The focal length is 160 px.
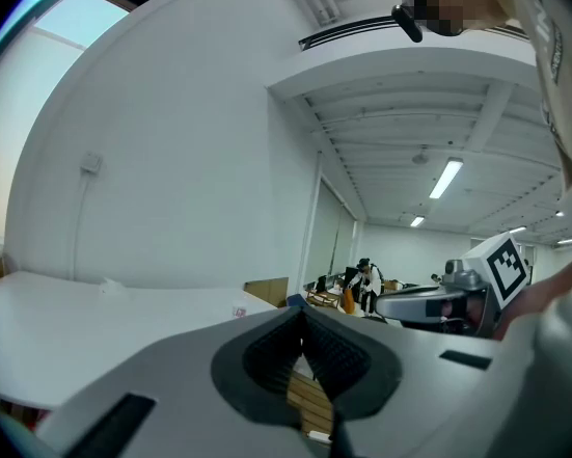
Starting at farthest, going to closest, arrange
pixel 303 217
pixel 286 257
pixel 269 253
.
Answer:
pixel 303 217, pixel 286 257, pixel 269 253

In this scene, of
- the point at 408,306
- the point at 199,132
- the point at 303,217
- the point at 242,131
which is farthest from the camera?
the point at 303,217

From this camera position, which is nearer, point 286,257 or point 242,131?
point 242,131

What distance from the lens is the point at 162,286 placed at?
716 millimetres

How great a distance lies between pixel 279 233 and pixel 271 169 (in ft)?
1.954

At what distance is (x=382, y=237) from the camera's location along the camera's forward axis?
14.317 ft

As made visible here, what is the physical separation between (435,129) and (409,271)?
4051mm

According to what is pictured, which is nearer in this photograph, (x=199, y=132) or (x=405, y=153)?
(x=199, y=132)

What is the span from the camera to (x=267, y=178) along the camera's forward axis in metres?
1.311

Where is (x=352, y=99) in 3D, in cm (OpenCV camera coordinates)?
(65.4, -135.7, 126.1)

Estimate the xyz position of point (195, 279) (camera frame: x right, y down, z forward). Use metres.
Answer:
(-0.557, 0.307, 0.879)

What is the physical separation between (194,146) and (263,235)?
0.826 metres

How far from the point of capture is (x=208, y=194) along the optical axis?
35.85 inches

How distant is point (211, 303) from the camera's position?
646 mm

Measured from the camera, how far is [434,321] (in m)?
0.113

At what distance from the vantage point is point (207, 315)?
53.5 cm

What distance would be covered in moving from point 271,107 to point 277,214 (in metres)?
0.995

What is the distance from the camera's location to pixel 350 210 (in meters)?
4.085

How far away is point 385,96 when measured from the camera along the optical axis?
1081 mm

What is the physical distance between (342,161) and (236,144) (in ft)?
6.624

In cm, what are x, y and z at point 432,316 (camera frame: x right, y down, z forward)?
(15.9, 9.7, 11.6)

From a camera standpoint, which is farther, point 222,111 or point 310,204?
point 310,204

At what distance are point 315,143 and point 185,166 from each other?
1.647 metres
